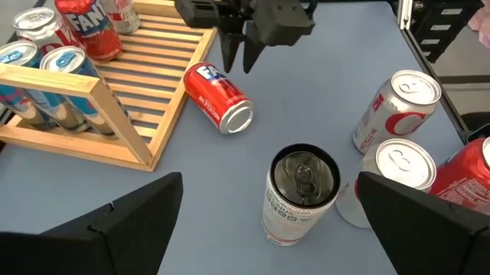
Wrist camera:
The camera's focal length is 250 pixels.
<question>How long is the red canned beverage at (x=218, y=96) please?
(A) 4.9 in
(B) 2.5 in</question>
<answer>A</answer>
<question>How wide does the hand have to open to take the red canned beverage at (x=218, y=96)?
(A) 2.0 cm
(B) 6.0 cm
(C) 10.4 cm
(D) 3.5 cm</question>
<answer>B</answer>
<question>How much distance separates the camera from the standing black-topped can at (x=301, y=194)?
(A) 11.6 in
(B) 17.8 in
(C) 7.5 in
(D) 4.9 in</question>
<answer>C</answer>
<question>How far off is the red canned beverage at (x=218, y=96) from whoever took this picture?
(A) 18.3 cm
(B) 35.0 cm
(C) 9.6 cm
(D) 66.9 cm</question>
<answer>B</answer>
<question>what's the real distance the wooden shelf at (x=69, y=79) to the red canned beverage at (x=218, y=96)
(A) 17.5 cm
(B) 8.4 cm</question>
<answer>A</answer>
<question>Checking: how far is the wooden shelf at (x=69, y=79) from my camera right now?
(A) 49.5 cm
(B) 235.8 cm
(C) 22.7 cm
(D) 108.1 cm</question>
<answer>C</answer>
